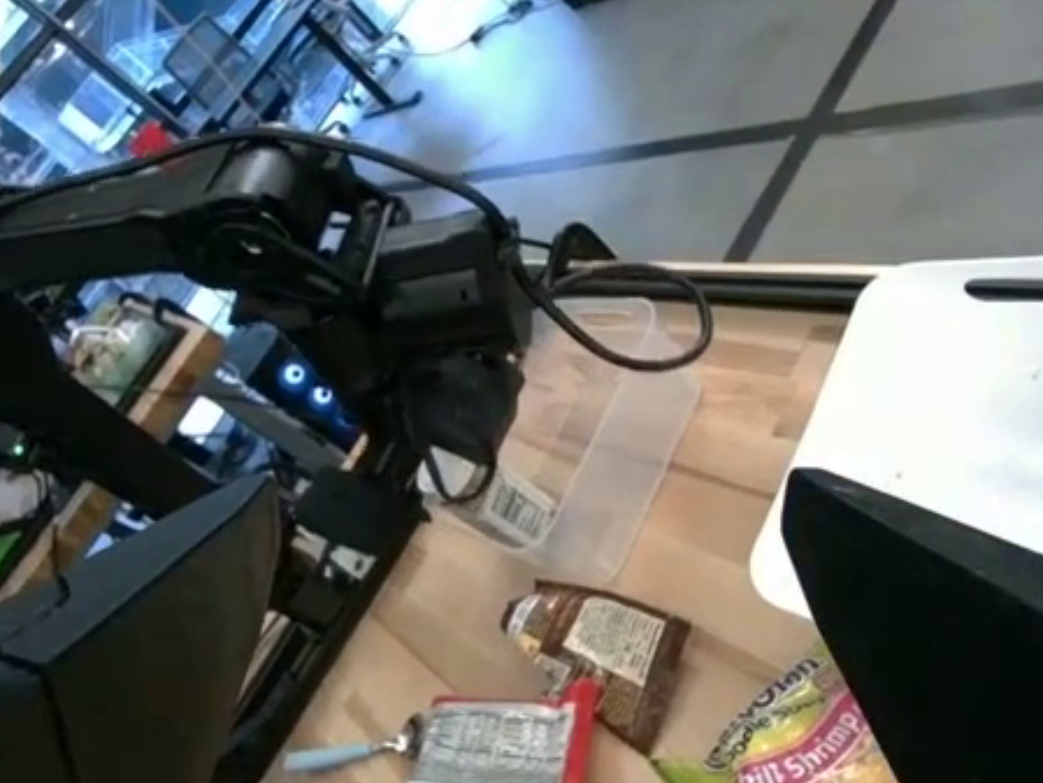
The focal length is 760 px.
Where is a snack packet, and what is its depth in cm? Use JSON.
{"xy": [591, 635], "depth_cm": 48.1}
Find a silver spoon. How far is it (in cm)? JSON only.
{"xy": [328, 758], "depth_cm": 58.8}
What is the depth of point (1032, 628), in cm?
6.5
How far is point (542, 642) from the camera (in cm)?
48.7
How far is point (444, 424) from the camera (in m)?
0.42
